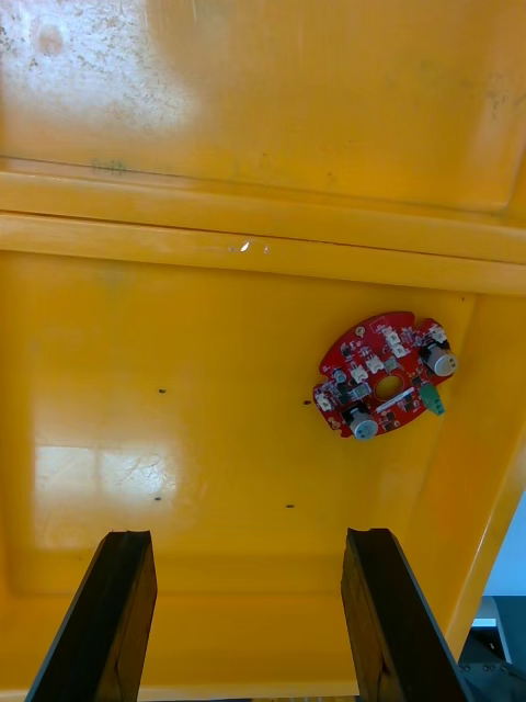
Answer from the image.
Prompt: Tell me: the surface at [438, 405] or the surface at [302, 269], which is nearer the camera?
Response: Depth-wise, of the surface at [438, 405] and the surface at [302, 269], the nearer is the surface at [302, 269].

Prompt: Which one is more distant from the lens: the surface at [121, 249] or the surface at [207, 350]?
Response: Between the surface at [121, 249] and the surface at [207, 350], the one lying at greater depth is the surface at [207, 350].

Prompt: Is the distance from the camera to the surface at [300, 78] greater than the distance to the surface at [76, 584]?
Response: no

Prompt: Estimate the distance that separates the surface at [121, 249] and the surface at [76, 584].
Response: The vector from the surface at [121, 249] to the surface at [76, 584] has a length of 27.9cm.

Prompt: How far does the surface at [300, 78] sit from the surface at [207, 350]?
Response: The distance from the surface at [207, 350] to the surface at [300, 78] is 15.8cm.

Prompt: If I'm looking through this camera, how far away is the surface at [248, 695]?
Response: The z-distance from the camera to the surface at [248, 695] is 28.9cm.

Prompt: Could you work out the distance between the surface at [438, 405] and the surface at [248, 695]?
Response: Taking depth into account, the surface at [438, 405] and the surface at [248, 695] are 23.4cm apart.

